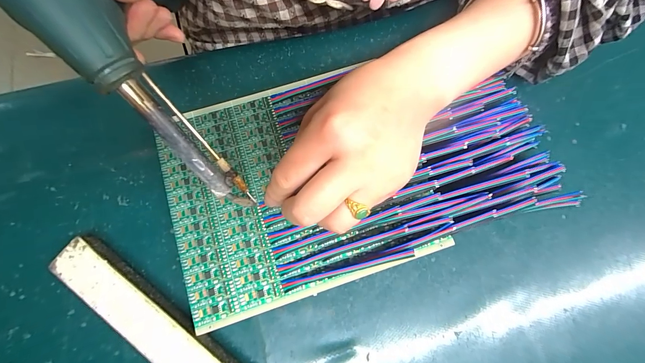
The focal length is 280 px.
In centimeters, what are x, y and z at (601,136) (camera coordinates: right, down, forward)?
(23.7, -3.8, 23.9)

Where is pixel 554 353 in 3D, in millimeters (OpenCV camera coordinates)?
(165, 123, 201)

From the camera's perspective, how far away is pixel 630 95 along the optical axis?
0.251 metres

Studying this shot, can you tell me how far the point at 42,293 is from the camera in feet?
0.696

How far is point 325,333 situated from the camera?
0.677 ft

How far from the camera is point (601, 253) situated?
0.218m

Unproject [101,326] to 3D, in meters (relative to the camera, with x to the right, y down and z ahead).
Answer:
(-0.162, 0.106, 0.207)

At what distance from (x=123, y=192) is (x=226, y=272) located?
0.112 m

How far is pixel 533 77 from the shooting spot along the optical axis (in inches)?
9.36

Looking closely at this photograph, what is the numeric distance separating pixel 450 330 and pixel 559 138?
0.184 metres

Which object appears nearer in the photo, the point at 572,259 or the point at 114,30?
the point at 114,30

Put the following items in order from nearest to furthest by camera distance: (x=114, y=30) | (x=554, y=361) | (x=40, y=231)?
(x=114, y=30)
(x=554, y=361)
(x=40, y=231)

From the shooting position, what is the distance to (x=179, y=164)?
0.221 meters

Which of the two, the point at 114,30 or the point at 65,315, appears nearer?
the point at 114,30

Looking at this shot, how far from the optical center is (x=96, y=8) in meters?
0.138

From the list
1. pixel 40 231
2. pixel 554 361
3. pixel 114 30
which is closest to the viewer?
pixel 114 30

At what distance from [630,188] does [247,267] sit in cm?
31.2

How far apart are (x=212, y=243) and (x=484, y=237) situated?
0.210 metres

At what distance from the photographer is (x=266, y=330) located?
207 mm

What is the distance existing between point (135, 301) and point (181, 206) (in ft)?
0.232

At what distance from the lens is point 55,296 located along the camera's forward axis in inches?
8.33

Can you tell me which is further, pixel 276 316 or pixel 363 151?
pixel 276 316

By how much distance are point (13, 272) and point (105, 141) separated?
118 millimetres
